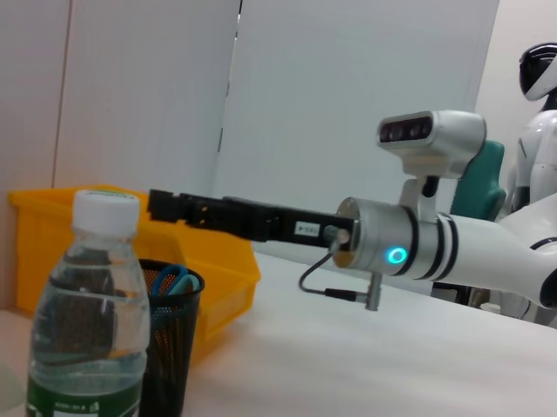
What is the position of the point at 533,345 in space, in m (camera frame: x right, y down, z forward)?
(0.339, 0.175, 0.695)

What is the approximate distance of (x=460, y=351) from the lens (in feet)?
2.074

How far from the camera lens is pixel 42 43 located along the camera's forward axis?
50.7 centimetres

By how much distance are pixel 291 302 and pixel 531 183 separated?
1.411m

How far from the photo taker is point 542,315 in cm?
185.5

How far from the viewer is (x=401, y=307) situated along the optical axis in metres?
0.757

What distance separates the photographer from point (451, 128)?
0.407 metres

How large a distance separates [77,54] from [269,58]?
40.6cm

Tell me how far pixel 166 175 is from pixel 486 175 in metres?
1.230

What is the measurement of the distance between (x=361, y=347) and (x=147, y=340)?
1.162 ft

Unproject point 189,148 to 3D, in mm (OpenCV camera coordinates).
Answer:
(-131, -99, 831)

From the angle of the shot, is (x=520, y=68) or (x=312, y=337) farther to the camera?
(x=520, y=68)

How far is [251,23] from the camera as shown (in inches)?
35.38

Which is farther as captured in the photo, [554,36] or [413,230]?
[554,36]

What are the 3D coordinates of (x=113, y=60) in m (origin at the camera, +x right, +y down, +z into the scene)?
(-0.182, -0.173, 0.611)

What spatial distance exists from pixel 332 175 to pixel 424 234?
45.5 cm

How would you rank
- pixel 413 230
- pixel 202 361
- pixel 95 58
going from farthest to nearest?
pixel 95 58 → pixel 202 361 → pixel 413 230

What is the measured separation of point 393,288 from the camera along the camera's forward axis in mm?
846

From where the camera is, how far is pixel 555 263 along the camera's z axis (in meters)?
0.457

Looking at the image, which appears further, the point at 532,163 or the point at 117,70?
the point at 532,163

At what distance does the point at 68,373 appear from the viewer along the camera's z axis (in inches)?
10.28

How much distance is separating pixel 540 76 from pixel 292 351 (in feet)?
5.897

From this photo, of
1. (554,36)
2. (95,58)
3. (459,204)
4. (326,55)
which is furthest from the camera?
(554,36)
